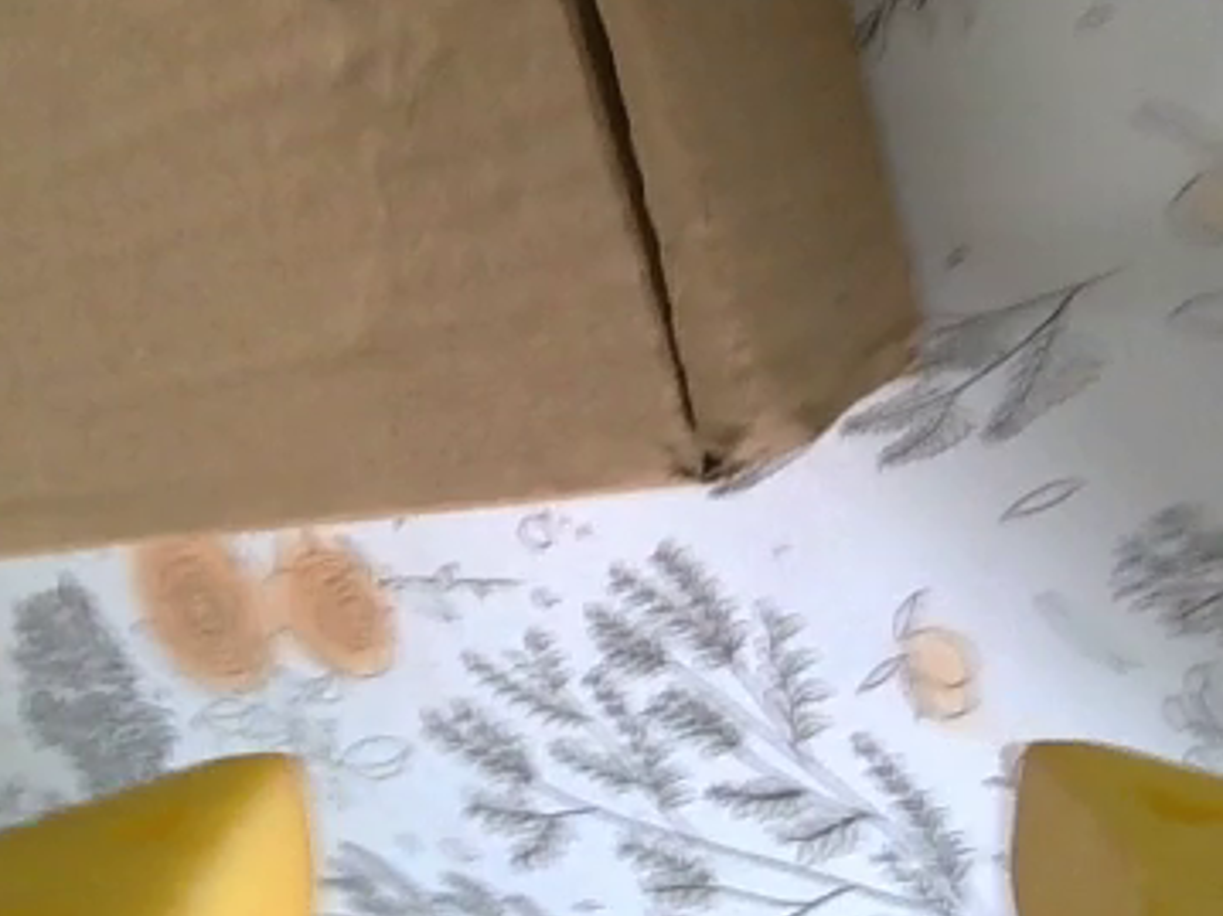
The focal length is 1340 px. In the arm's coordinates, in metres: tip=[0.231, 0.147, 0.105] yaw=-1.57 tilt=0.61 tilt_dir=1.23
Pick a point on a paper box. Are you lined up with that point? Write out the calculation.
Paper box: at (93, 5)
Spot straight below the gripper: (1055, 436)
Gap right in the image ≈ -0.104 m
Gap up in the image ≈ 0.055 m
Image right, in the arm's axes = (cos(yaw), sin(yaw)) = (cos(-1.57), sin(-1.57)) = (0.001, -1.000)
Image up, in the arm's axes = (-sin(yaw), cos(yaw)) = (1.000, 0.001)
Move = gap right × image right + gap up × image up = -0.104 × (0.001, -1.000) + 0.055 × (1.000, 0.001) = (0.055, 0.104) m
New position = tip + move = (0.231, 0.147) + (0.055, 0.104) = (0.286, 0.251) m
Distance to move = √(0.055² + 0.104²) = 0.118 m
Lined up (within 0.02 m)? 0.118 ≥ 0.02, so no
